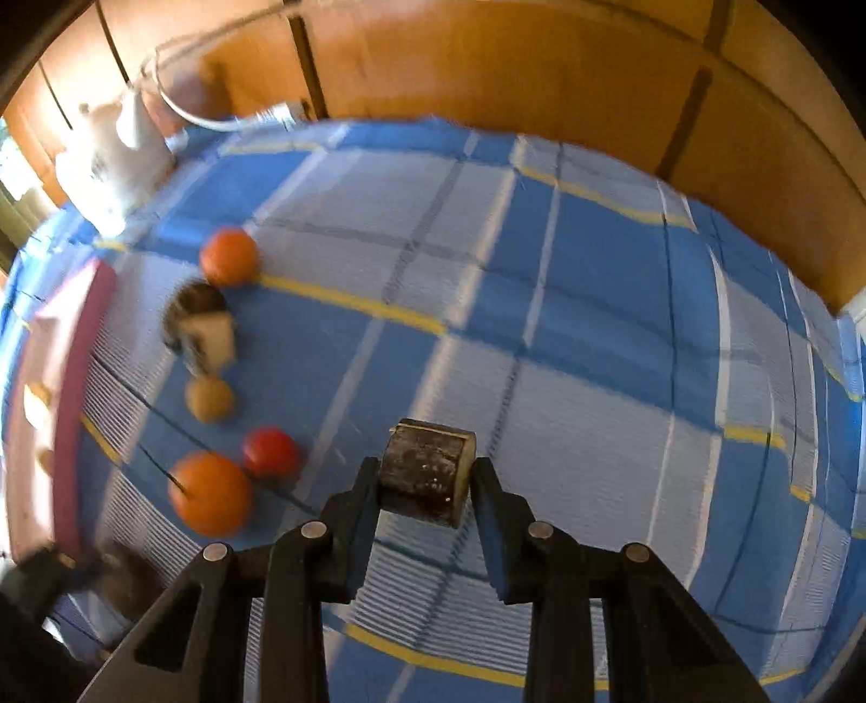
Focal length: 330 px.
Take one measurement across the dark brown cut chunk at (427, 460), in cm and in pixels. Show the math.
True size ≈ 3.3 cm
Endpoints: (414, 518), (436, 424)
Size in pixels = sqrt((436 - 414)^2 + (518 - 424)^2) = 97 px
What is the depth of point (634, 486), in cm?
13.8
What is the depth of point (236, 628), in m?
0.05
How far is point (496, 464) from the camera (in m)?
0.15
